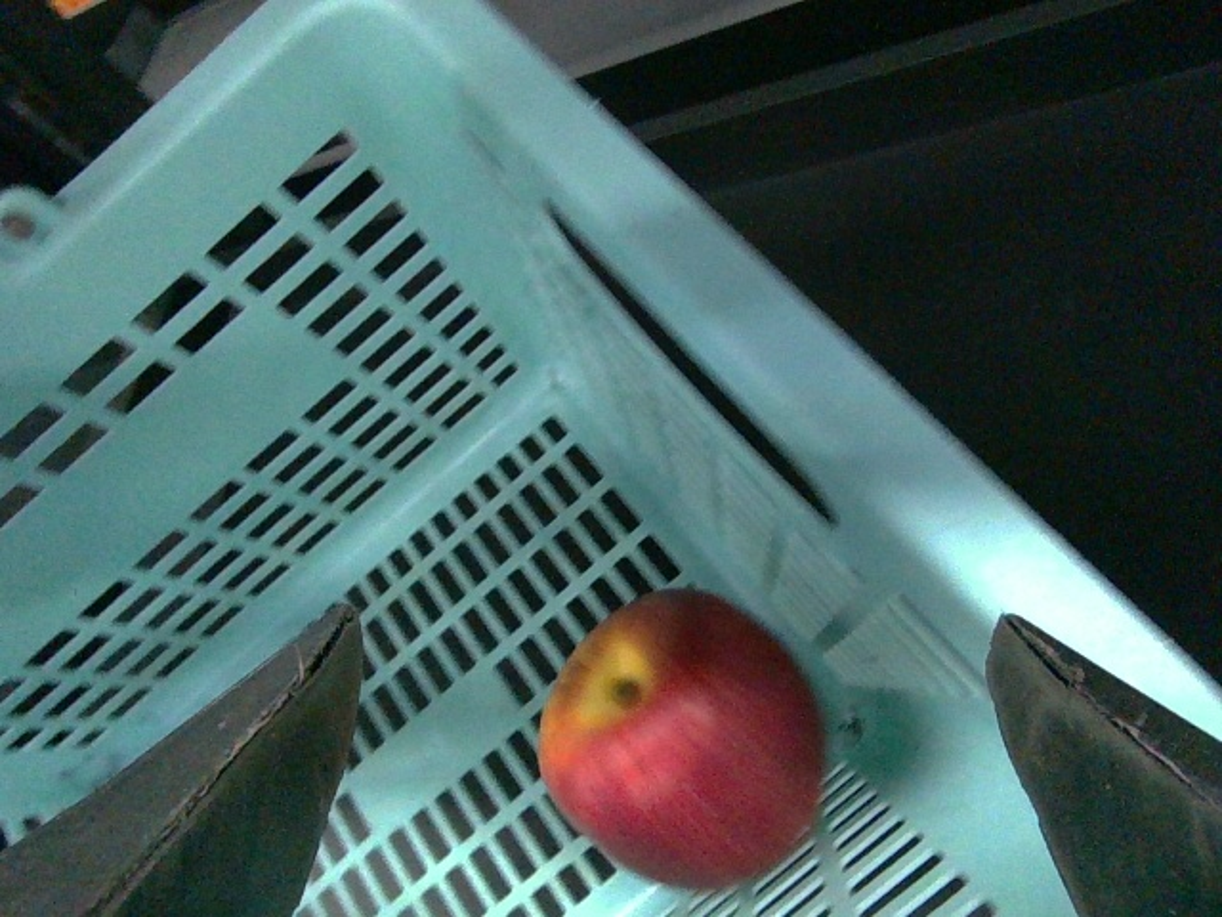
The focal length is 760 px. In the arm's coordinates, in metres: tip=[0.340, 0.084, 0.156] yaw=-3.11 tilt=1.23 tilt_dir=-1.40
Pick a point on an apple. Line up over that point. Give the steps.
Apple: at (680, 734)
Going straight down, the gripper lands at: (847, 880)
Offset right in the image ≈ -0.028 m
Offset up in the image ≈ 0.024 m
Image right, in the arm's axes = (cos(yaw), sin(yaw)) = (cos(-3.11), sin(-3.11)) = (-1.000, -0.032)
Image up, in the arm's axes = (-sin(yaw), cos(yaw)) = (0.032, -1.000)
Move = offset right × image right + offset up × image up = -0.028 × (-1.000, -0.032) + 0.024 × (0.032, -1.000) = (0.029, -0.023) m
Goal = tip + move = (0.340, 0.084) + (0.029, -0.023) = (0.369, 0.061) m
Distance to move = √(0.029² + (-0.023)²) = 0.037 m
Lined up before the move (within 0.02 m)? 0.037 ≥ 0.02, so no
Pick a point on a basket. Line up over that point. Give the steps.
Basket: at (375, 333)
Going straight down, the gripper lands at: (847, 880)
Offset right in the image ≈ -0.127 m
Offset up in the image ≈ 0.171 m
Image right, in the arm's axes = (cos(yaw), sin(yaw)) = (cos(-3.11), sin(-3.11)) = (-1.000, -0.032)
Image up, in the arm's axes = (-sin(yaw), cos(yaw)) = (0.032, -1.000)
Move = offset right × image right + offset up × image up = -0.127 × (-1.000, -0.032) + 0.171 × (0.032, -1.000) = (0.132, -0.167) m
Goal = tip + move = (0.340, 0.084) + (0.132, -0.167) = (0.472, -0.083) m
Distance to move = √(0.132² + (-0.167)²) = 0.213 m
Lined up before the move (within 0.02 m)? 0.213 ≥ 0.02, so no
